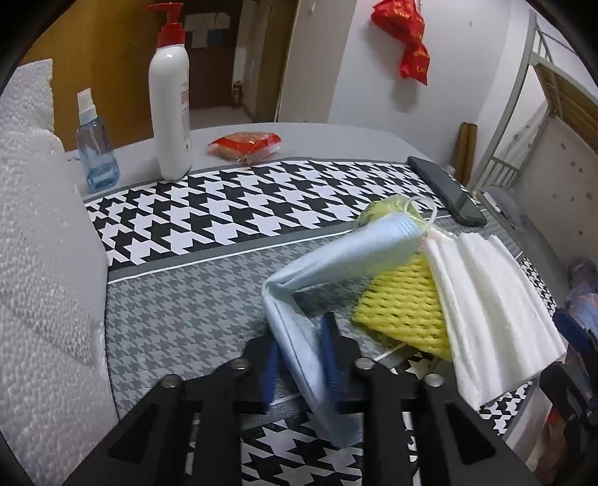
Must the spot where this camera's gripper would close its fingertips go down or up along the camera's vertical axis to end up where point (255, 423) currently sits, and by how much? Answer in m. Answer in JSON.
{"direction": "down", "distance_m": 0.050}

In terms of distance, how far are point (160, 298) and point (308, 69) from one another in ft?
5.31

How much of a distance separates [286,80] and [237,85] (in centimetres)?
181.3

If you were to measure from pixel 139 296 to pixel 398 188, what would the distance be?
0.30 metres

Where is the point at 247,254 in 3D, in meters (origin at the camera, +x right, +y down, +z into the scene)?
(-0.039, -0.004, 0.165)

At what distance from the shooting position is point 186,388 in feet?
0.21

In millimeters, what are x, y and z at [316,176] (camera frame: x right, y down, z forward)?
(18, -96, 252)

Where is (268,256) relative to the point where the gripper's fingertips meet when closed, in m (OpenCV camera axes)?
(-0.024, -0.037, 0.037)

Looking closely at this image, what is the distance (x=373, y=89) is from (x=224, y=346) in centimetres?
143.7

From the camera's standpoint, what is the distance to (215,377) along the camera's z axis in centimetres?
7.1

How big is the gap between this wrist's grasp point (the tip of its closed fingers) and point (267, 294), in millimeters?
35

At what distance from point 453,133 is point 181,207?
7.224ft

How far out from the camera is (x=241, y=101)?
2.73 metres

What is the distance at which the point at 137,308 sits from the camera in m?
0.12

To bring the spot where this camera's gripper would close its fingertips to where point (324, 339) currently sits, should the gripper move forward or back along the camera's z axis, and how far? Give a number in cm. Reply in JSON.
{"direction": "back", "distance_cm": 2.9}

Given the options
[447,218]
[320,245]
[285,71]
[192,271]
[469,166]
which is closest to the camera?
[192,271]

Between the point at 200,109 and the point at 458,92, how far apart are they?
3.36 meters

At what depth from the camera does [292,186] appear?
0.23 meters

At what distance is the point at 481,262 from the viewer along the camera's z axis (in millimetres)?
125

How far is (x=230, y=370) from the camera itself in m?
0.07

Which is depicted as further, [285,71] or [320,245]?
[285,71]

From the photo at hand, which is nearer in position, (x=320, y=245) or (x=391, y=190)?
(x=320, y=245)

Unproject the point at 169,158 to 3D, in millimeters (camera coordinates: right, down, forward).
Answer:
(-126, -98, 179)

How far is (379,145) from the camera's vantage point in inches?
14.70

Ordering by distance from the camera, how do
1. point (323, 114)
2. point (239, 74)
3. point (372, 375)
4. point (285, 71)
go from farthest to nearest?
point (239, 74) → point (285, 71) → point (323, 114) → point (372, 375)

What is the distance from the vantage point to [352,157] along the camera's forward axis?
310 mm
